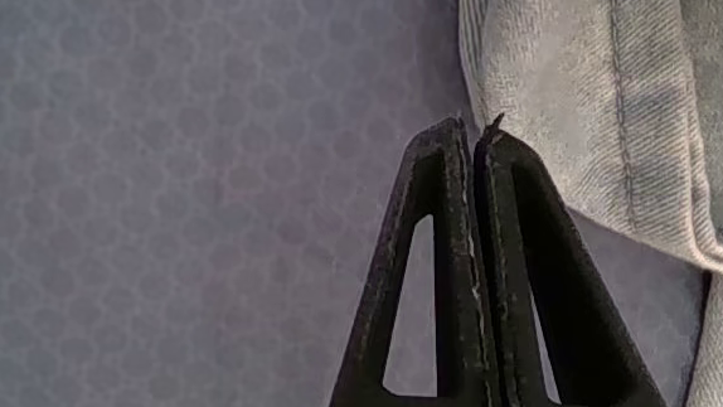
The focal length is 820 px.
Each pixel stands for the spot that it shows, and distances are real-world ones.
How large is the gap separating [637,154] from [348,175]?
0.224ft

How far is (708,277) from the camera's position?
22.0cm

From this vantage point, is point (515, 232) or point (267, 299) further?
point (267, 299)

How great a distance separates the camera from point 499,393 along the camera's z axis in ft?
0.28

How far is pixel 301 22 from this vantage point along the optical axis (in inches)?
7.06

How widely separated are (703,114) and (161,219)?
0.13 m

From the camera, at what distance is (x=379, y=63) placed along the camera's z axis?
7.30 inches

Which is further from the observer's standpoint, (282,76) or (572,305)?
(282,76)

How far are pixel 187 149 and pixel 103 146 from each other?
0.057 ft

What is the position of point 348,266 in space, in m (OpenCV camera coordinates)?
(-0.003, 0.015, 0.196)

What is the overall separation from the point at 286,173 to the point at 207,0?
4.2 cm

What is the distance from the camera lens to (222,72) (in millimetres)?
178

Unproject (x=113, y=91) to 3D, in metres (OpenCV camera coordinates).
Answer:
(-0.052, -0.024, 0.175)

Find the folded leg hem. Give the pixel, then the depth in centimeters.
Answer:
(661, 127), 18.4 centimeters

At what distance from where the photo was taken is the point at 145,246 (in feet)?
0.60

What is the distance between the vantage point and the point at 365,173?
0.19m

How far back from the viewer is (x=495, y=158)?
0.11 metres

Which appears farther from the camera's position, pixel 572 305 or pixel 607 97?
pixel 607 97
